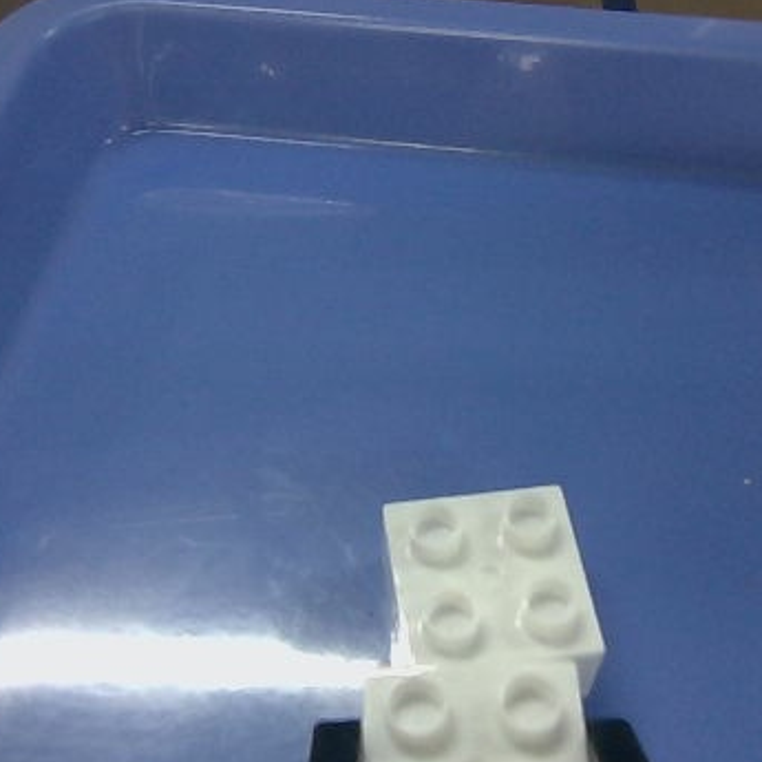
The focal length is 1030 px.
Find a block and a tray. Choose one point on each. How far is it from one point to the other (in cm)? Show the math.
Block: at (487, 564), depth ≈ 17.3 cm
Tray: at (230, 266), depth ≈ 24.1 cm
Gap in the image plane ≈ 8.1 cm
Depth gap = 24.1 − 17.3 = 6.8 cm
Total distance = √(gap in the image plane² + depth gap²) = √(8.1² + 6.8²) = 10.6 cm
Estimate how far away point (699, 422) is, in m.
0.21
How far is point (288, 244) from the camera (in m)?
0.25
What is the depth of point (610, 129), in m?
0.26
